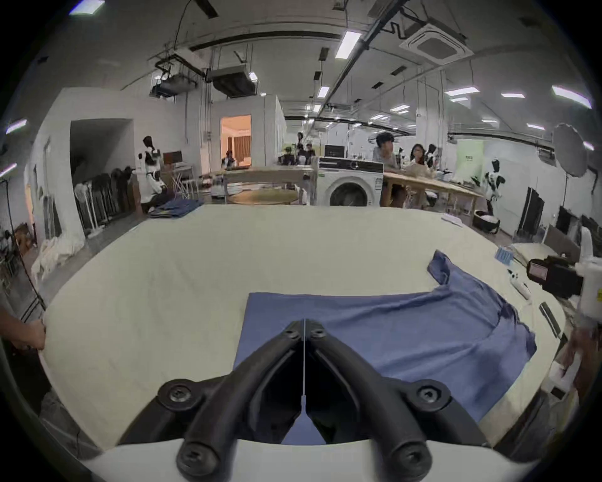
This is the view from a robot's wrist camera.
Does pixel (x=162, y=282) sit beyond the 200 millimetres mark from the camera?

yes

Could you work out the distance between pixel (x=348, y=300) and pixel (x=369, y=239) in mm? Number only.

340

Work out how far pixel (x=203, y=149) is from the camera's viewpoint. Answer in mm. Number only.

4869

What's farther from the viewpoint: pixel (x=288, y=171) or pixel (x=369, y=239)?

pixel (x=288, y=171)

